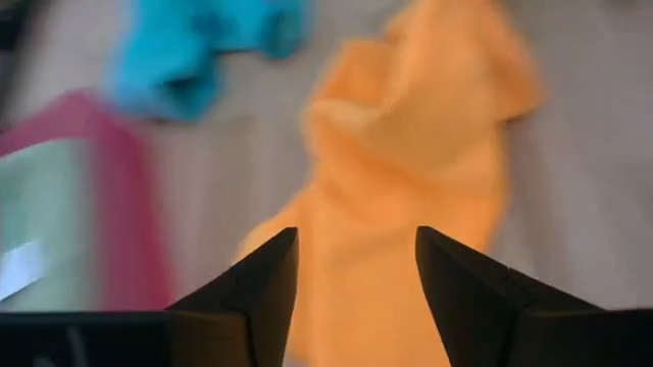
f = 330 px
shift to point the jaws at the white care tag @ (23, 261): 9.6 in left, 3.3 in down
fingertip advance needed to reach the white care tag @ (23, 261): 4.6 in
